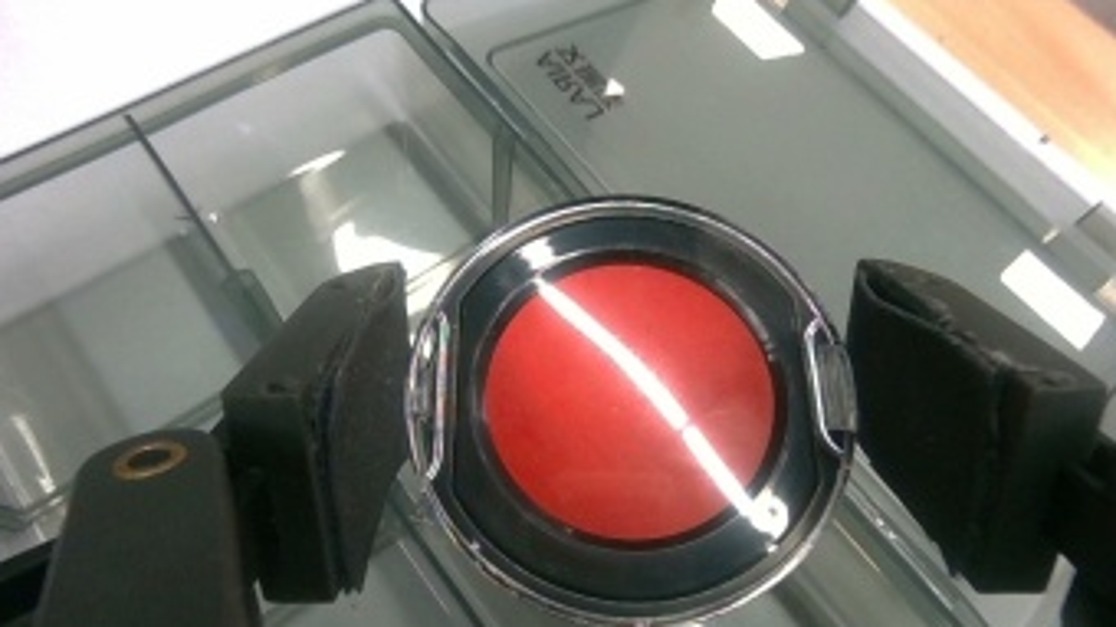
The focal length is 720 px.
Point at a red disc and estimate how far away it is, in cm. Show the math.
Position in the image: (628, 375)
Endpoints: (484, 402), (772, 402)
Span in the image = 772 - 484 = 288 px
Real span ≈ 3.6 cm
Depth = focal length * real span / span in the image = 720 * 3.6 / 288 = 9.0 cm
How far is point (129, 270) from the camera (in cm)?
17.6
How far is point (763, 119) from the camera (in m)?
0.221
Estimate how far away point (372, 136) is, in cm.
20.2
